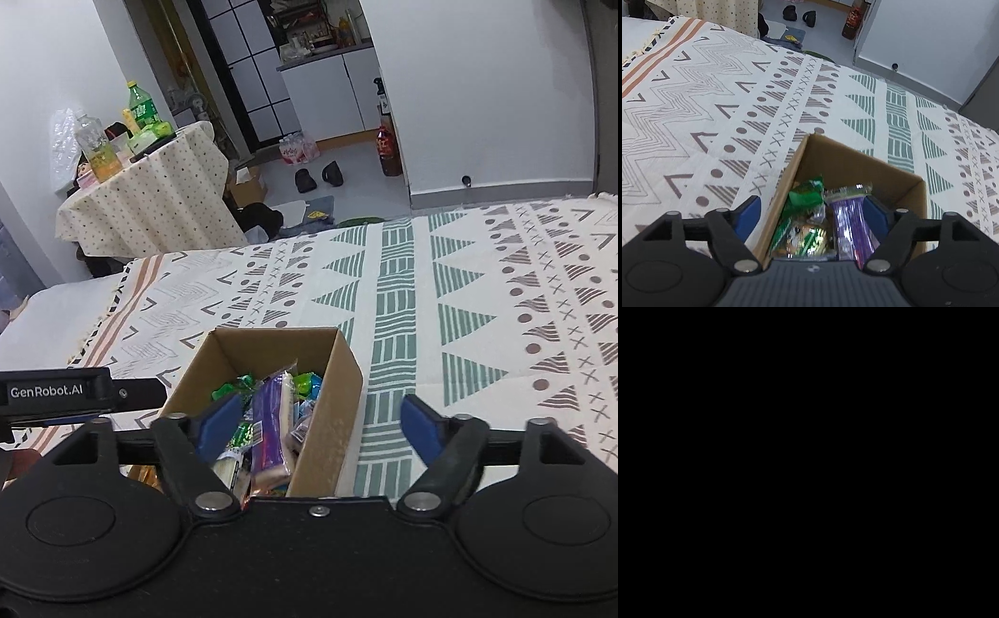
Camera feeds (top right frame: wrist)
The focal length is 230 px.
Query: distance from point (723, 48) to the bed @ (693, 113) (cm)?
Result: approx. 23.4 cm
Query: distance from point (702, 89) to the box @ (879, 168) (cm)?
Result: approx. 35.3 cm
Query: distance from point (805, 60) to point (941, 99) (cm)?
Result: approx. 139.4 cm
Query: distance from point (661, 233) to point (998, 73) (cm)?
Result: approx. 175.9 cm
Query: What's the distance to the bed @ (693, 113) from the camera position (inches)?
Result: approx. 13.9 in
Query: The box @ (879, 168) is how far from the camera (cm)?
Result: approx. 25.4 cm
